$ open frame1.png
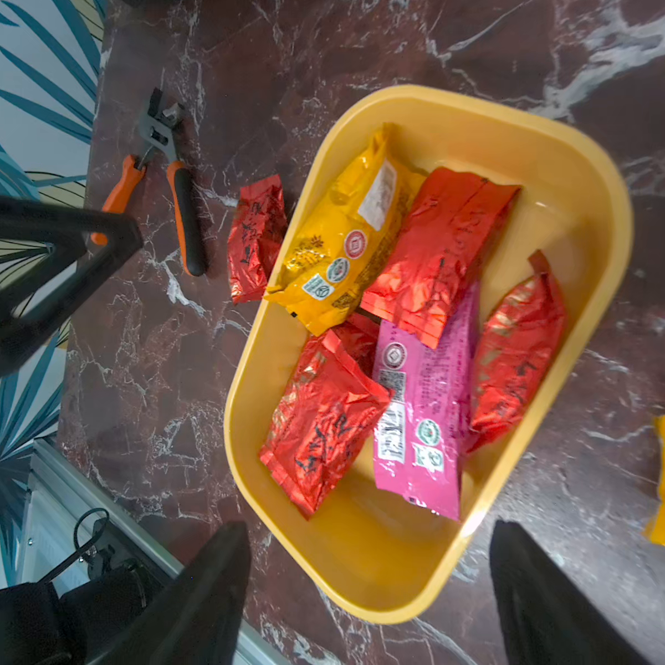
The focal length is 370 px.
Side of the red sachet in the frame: right.
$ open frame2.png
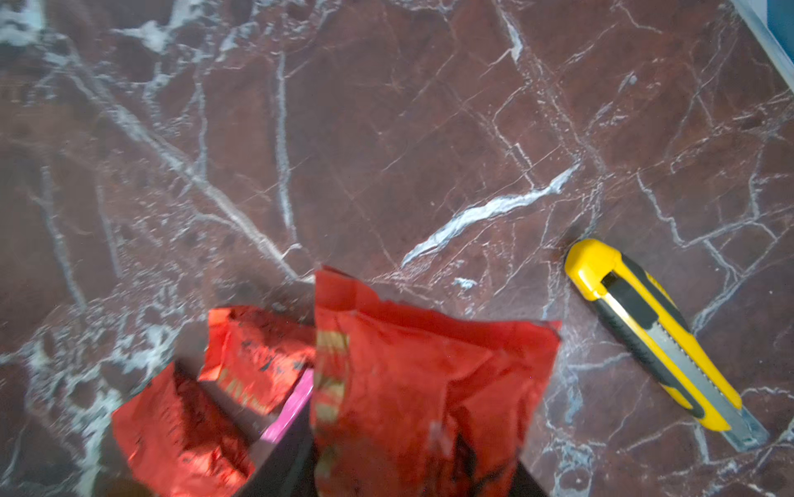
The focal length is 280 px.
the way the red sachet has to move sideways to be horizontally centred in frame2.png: right.
